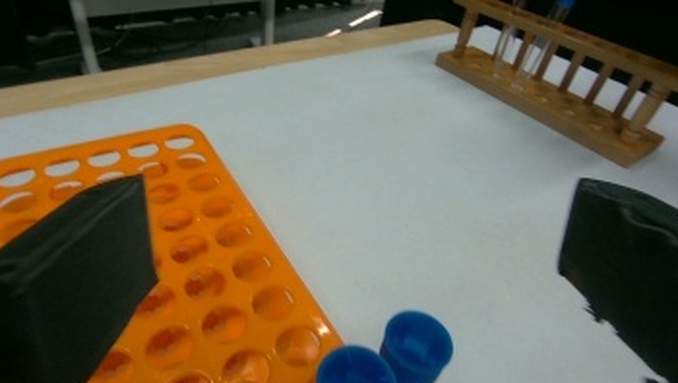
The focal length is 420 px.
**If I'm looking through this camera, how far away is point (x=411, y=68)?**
~20.1 inches

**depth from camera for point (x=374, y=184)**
~13.1 inches

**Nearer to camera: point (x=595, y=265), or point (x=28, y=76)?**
point (x=595, y=265)

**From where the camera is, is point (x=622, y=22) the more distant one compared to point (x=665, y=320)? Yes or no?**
yes

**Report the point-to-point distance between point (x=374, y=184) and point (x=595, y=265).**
~10.0 inches

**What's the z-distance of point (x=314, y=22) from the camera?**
~93.3 inches

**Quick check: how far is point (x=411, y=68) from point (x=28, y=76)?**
~66.6 inches

